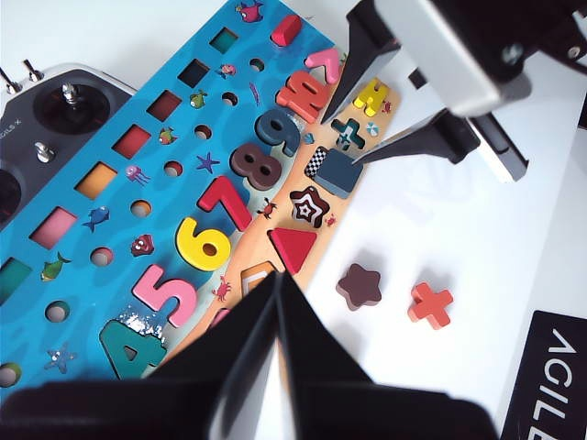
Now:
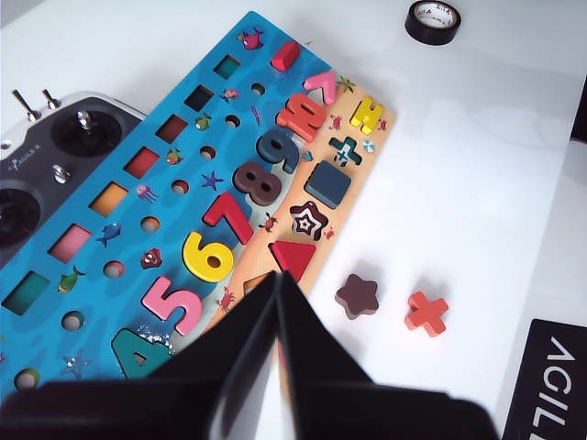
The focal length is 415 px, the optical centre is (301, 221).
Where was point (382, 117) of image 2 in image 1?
[386, 99]
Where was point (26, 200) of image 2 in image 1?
[5, 180]
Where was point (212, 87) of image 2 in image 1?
[208, 62]
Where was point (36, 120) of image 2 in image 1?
[16, 93]
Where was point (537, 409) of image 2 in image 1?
[538, 402]
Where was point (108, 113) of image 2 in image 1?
[95, 87]
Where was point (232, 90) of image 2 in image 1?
[229, 65]
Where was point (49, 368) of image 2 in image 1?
[32, 363]
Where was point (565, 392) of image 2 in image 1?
[566, 385]
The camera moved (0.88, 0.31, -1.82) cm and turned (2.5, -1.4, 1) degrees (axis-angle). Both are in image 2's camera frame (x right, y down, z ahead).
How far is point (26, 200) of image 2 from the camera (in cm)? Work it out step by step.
Same point in image 1: (5, 180)
Lens distortion: small
Corrected for the turn = (5, 180) rotated by (-2.5, 1.4, -1) degrees = (20, 204)
Shift in x = 20 - 26 = -6 px, too small to triangulate
Depth: about 27.9 cm
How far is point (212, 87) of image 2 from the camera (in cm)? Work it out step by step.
Same point in image 1: (208, 62)
Lens distortion: small
Corrected for the turn = (208, 62) rotated by (-2.5, 1.4, -1) degrees = (217, 85)
Shift in x = 217 - 212 = 5 px, too small to triangulate
Depth: about 34.6 cm
